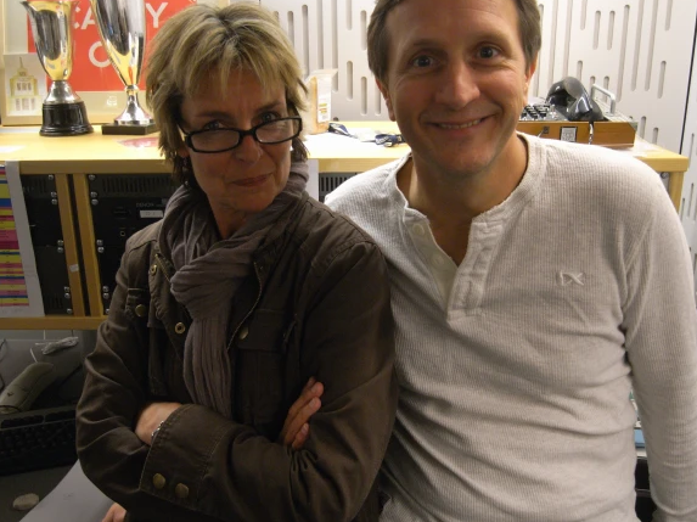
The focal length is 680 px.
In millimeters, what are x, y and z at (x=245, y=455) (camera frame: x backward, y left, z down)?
(-940, 142, 267)

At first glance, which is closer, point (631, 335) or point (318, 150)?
point (631, 335)

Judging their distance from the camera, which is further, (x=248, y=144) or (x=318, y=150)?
(x=318, y=150)

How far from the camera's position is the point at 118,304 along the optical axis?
1.13 metres

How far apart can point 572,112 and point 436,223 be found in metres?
0.49

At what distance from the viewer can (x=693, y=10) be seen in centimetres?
171

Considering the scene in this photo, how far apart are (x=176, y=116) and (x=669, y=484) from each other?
989mm

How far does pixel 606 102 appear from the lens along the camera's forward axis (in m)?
1.68

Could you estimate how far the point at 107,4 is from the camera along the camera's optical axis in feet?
4.76

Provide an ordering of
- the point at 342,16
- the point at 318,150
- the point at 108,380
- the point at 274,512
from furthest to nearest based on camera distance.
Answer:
the point at 342,16 → the point at 318,150 → the point at 108,380 → the point at 274,512

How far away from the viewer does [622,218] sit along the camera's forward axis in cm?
99

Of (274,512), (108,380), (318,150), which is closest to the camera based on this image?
(274,512)

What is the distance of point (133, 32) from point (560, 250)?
3.44 feet

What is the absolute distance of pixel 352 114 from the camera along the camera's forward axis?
6.04 ft

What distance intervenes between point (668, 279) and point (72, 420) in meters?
1.27

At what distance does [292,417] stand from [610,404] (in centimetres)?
52

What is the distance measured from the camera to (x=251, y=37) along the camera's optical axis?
3.10 feet

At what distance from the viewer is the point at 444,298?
3.48 ft

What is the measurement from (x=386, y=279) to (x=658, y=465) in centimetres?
57

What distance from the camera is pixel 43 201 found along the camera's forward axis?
4.40 ft

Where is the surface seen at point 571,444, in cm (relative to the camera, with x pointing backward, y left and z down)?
(-107, -35, 29)

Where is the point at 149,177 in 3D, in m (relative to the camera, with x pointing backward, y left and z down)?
(-1.33, 0.39, -0.16)
